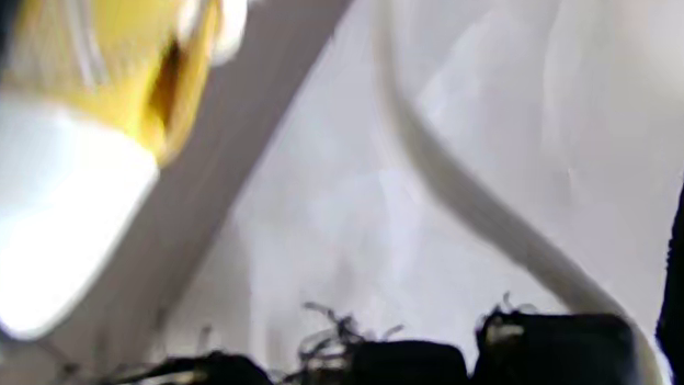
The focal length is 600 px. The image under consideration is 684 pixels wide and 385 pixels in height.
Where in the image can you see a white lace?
(452, 172)

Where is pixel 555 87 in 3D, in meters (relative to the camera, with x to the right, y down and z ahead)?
(0.180, -0.090, 0.494)

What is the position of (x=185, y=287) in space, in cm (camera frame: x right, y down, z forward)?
(-10.4, 6.7, 43.7)

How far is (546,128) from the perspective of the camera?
0.49 m

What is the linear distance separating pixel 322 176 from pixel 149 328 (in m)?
0.16

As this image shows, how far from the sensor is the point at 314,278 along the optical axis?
45.4 cm

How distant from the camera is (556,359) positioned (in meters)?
0.08

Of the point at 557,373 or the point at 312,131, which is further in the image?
the point at 312,131

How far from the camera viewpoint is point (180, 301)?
436 mm

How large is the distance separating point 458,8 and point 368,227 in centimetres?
20.3

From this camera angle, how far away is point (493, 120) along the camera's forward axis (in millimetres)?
487

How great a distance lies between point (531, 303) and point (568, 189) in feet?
0.33

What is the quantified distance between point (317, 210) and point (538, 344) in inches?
15.38

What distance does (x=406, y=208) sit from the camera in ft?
1.56

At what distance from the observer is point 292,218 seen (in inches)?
18.27

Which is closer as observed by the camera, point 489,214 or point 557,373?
point 557,373

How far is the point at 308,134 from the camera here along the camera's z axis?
48.4 centimetres

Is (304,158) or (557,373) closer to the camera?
(557,373)
